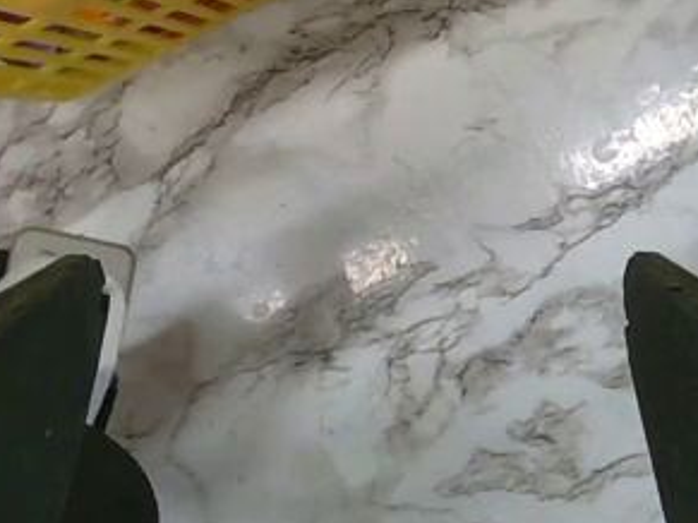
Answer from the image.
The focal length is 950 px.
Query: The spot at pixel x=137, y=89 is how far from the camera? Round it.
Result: From the viewpoint of this photo, the spot at pixel x=137, y=89 is 19in away.
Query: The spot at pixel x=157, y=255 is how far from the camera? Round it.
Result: From the viewpoint of this photo, the spot at pixel x=157, y=255 is 19in away.
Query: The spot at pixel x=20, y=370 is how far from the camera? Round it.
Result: From the viewpoint of this photo, the spot at pixel x=20, y=370 is 5in away.
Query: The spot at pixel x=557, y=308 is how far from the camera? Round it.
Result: From the viewpoint of this photo, the spot at pixel x=557, y=308 is 16in away.
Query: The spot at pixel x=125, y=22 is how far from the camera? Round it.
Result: From the viewpoint of this photo, the spot at pixel x=125, y=22 is 16in away.
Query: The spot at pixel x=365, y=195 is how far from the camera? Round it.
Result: From the viewpoint of this photo, the spot at pixel x=365, y=195 is 17in away.
